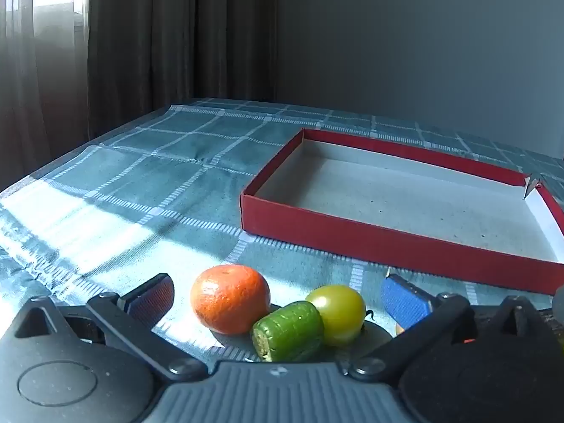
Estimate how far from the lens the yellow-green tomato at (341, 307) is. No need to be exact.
6 inches
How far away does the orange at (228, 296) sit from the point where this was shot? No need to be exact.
6 inches
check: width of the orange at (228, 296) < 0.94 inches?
nope
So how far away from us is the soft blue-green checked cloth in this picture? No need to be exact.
11 inches
